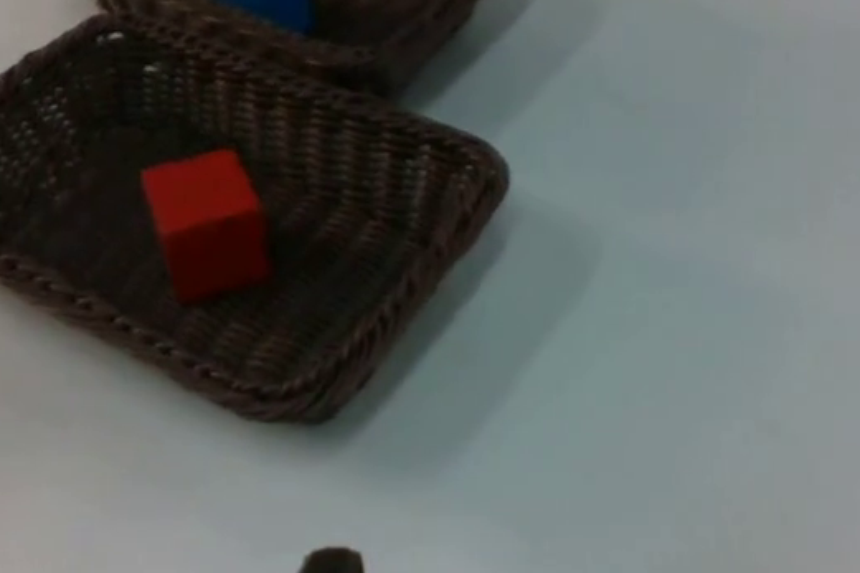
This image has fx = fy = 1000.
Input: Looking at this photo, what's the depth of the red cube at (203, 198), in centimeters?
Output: 49.0cm
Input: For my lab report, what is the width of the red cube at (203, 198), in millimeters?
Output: 50mm
